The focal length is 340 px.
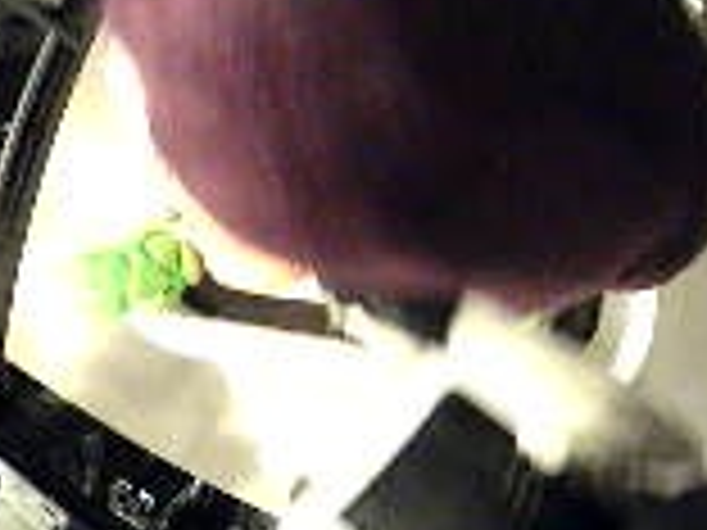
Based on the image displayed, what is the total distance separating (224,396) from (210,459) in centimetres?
6.8

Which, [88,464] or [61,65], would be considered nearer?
[88,464]

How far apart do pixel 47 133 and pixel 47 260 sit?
121.0 cm

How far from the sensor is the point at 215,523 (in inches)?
21.67

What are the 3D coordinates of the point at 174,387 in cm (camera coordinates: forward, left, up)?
(27.8, 16.4, -11.7)

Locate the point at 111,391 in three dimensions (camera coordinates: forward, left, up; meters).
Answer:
(0.274, 0.244, -0.131)

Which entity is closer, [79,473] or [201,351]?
[201,351]

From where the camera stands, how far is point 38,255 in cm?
28.7

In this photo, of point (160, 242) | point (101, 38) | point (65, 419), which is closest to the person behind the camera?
point (160, 242)

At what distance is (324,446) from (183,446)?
13.8cm

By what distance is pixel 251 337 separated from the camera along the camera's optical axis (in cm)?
16.4

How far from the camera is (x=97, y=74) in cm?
31.1

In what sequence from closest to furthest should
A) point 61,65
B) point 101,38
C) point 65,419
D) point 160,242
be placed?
point 160,242 → point 101,38 → point 65,419 → point 61,65

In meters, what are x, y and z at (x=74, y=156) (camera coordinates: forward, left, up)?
(0.301, 0.304, 0.143)

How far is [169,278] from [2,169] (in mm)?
1363

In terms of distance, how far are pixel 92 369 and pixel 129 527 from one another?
0.188m

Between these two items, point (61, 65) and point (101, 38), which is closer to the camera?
point (101, 38)

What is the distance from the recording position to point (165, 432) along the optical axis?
272 mm

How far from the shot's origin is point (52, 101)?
3.252 ft

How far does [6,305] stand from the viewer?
2.888 feet

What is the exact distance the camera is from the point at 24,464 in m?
0.224

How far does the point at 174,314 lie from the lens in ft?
0.558

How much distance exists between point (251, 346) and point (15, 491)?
36.3cm
